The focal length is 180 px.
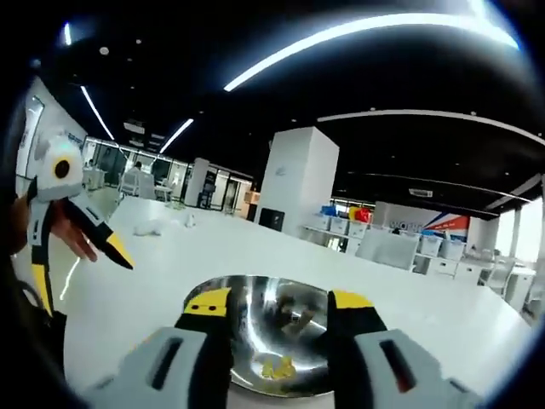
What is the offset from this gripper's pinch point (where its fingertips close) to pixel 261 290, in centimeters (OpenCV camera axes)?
(-3.6, 5.7, 9.1)

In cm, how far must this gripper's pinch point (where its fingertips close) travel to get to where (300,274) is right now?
44.6

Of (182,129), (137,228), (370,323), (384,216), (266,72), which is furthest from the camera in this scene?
(384,216)

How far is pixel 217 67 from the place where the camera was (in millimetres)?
1982

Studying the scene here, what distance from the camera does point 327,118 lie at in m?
2.876

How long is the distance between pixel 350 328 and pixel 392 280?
0.718 m

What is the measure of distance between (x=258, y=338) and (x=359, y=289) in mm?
419

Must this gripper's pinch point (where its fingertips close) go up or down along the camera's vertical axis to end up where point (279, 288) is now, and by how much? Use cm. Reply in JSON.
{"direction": "down", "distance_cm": 5.5}

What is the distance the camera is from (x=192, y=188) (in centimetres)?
557.6

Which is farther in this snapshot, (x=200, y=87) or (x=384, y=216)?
(x=384, y=216)

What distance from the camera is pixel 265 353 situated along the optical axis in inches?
6.05

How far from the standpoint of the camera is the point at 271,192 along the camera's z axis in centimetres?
336.2

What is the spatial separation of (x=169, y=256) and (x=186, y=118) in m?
4.471

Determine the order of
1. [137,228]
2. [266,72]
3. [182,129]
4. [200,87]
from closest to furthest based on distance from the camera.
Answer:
[137,228], [266,72], [200,87], [182,129]

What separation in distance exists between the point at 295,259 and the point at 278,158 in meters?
2.985

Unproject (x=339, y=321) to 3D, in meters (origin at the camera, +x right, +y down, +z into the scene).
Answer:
(0.027, 0.053, 0.067)

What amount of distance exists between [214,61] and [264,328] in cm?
295.7

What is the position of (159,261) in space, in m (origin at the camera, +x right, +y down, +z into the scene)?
(-0.301, 0.137, 0.359)

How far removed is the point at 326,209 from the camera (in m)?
2.828

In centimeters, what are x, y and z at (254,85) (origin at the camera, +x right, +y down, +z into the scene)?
(-42.2, -194.3, 240.5)

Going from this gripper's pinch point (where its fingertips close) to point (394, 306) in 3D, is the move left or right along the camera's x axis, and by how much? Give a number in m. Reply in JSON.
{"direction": "right", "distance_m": 0.295}

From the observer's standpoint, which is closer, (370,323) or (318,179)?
(370,323)

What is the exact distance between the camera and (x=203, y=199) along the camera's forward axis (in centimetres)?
557.9

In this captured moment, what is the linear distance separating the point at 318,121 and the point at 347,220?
1903 millimetres

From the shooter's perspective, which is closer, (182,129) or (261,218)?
(261,218)

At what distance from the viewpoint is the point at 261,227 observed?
1453 millimetres

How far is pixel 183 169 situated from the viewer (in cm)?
571.3
